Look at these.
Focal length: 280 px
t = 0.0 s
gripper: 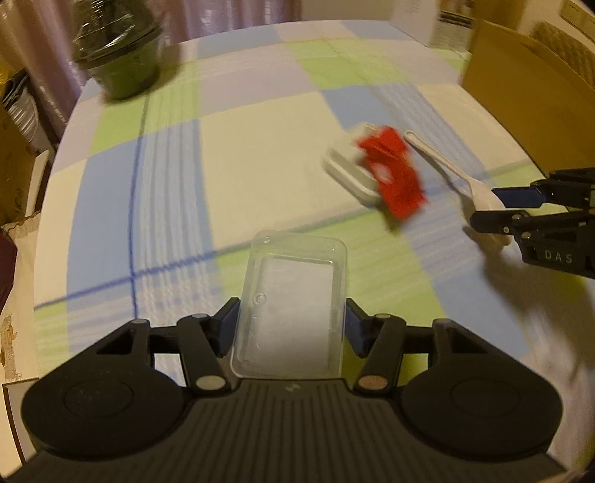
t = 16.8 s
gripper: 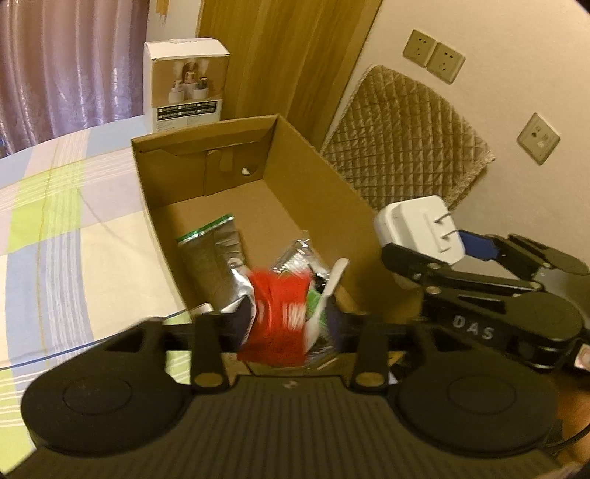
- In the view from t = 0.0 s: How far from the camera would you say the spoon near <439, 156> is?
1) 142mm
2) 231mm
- 2) 231mm
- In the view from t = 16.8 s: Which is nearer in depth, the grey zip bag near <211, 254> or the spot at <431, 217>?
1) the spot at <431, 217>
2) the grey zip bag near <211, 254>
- 1) the spot at <431, 217>
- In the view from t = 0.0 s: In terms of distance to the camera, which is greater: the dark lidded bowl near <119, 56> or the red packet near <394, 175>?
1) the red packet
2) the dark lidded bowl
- 2) the dark lidded bowl
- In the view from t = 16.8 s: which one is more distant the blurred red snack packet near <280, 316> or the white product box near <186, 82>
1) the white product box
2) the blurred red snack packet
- 1) the white product box
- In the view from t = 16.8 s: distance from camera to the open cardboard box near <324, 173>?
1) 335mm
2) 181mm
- 1) 335mm
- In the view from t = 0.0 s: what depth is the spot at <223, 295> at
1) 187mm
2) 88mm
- 1) 187mm
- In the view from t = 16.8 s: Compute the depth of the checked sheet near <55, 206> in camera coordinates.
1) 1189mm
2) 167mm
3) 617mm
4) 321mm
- 4) 321mm
